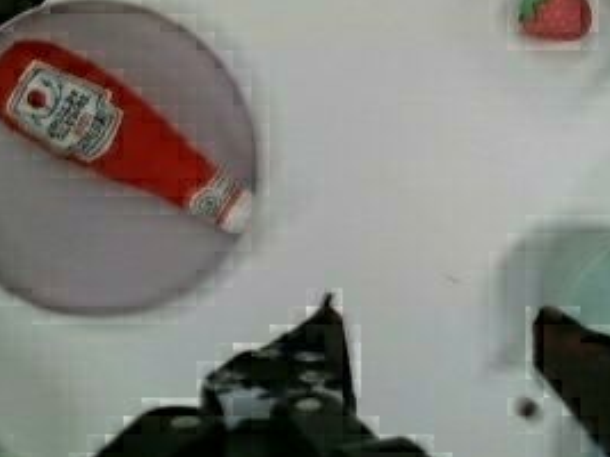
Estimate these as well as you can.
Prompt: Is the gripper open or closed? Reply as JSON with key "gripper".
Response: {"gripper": "open"}

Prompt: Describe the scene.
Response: A red ketchup bottle with a white cap lies on a round, greyish-lilac plate on a white surface. A red strawberry with a green top is at the upper right, and part of a pale teal object shows at the right edge. Black gripper fingers reach in from the bottom and the right.

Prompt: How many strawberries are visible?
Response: Just one strawberry.

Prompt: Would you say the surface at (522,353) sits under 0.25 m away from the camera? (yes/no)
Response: no

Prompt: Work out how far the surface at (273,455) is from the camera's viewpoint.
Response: 0.105 m

